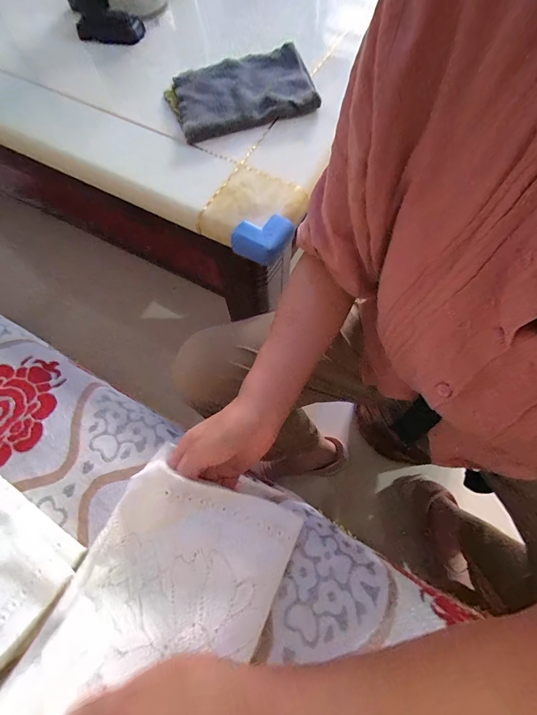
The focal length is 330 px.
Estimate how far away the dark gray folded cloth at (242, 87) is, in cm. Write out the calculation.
Opposite edges: (172, 112), (309, 75)
Physical size ≈ 21.2 cm
Size in pixels = √((309 - 172)² + (112 - 75)²) = 142 px
Distance from the camera = focal length × physical size / size in pixels = 330 × 21.2 / 142 = 49.3 cm
